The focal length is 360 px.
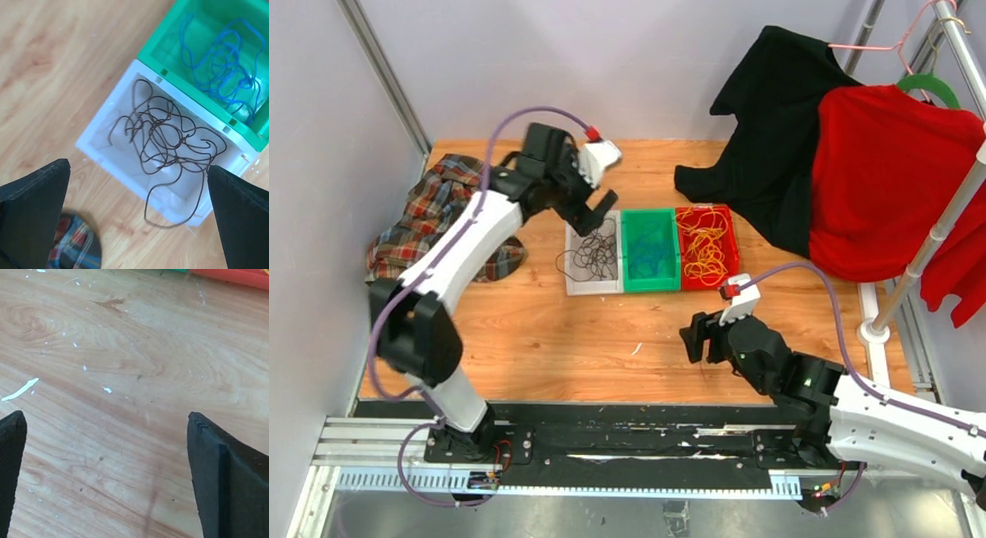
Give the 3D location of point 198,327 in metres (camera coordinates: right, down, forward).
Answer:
(0.048, -0.057, 0.271)

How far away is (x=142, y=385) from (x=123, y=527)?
100mm

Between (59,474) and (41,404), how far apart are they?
0.055 meters

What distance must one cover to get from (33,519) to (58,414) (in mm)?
77

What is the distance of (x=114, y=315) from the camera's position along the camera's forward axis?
28.5 cm

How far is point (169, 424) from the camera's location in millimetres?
262

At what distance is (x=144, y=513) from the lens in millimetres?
253

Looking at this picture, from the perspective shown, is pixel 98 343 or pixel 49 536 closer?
pixel 49 536

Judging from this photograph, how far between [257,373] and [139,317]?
0.320 feet

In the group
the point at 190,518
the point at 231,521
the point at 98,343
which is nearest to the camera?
the point at 231,521

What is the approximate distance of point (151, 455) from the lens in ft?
0.852

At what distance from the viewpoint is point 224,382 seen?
10.26 inches

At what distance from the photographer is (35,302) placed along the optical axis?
30.0 cm

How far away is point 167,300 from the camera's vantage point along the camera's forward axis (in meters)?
0.280

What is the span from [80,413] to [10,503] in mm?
148

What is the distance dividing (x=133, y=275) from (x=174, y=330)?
0.060 metres

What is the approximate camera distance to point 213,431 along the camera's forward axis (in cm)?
12.2

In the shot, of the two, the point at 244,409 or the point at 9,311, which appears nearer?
the point at 244,409

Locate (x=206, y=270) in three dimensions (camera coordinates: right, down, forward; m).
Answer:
(0.050, -0.091, 0.246)

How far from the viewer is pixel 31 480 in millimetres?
271

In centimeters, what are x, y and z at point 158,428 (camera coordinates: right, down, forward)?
(1.7, 1.7, 26.2)

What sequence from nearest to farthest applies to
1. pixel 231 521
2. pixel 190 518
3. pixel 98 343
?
pixel 231 521
pixel 190 518
pixel 98 343

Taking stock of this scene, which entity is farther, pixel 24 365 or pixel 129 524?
pixel 24 365
